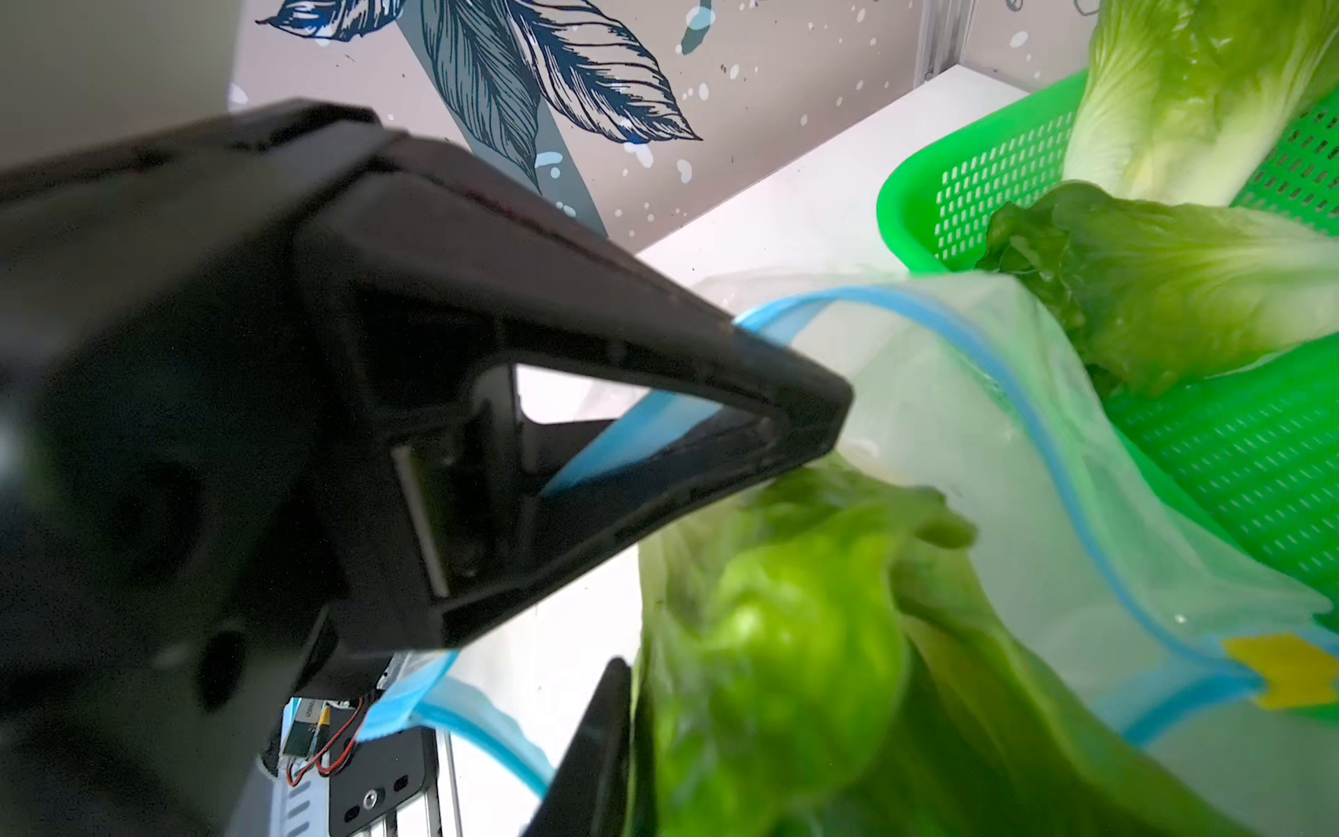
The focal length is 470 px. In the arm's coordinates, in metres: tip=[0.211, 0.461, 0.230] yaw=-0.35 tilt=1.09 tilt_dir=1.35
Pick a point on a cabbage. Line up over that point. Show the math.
Cabbage: pixel (1206, 74)
Going straight down, the gripper lands at: (763, 736)
Gap right in the picture ≈ 0.282 m
Gap up in the picture ≈ 0.281 m
Picture right, in the arm's axes = (cos(yaw), sin(yaw)) = (cos(-0.35), sin(-0.35)) = (0.939, -0.343)
Picture up, in the arm's axes = (-sin(yaw), cos(yaw)) = (0.343, 0.939)
Move = gap right * picture right + gap up * picture up = 0.282 * (0.939, -0.343) + 0.281 * (0.343, 0.939) = (0.361, 0.167) m
Goal = tip + move = (0.211, 0.461) + (0.361, 0.167) = (0.572, 0.628) m
Distance to move = sqrt(0.361^2 + 0.167^2) = 0.398 m
Lined up already (within 0.02 m)? 0.398 >= 0.02, so no
